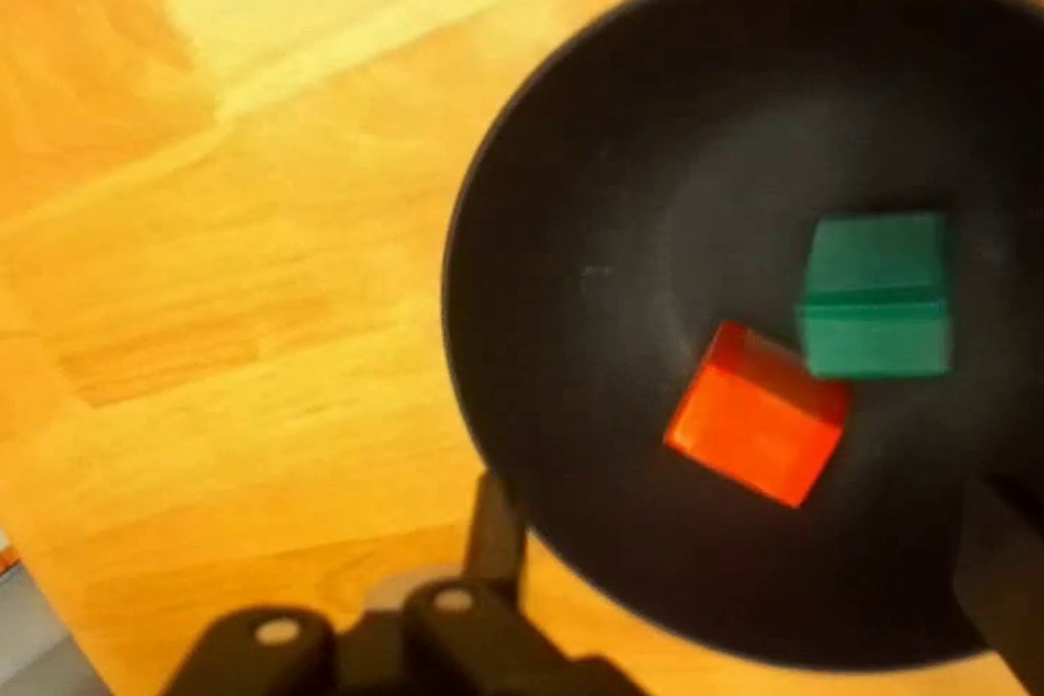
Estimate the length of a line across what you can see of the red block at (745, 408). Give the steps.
Real span ≈ 4.2 cm
Edge pixels: (693, 380), (831, 454)
Span in the image = sqrt((831 - 693)^2 + (454 - 380)^2) = 157 px
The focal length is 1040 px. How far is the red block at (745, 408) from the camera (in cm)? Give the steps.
Distance = focal length * real span / span in the image = 1040 * 4.2 / 157 = 27.8 cm
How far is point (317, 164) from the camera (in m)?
0.338
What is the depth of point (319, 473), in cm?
40.7
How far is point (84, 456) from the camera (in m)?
0.452
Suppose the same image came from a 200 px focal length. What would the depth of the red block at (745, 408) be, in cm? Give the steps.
Distance = focal length * real span / span in the image = 200 * 4.2 / 157 = 5.4 cm
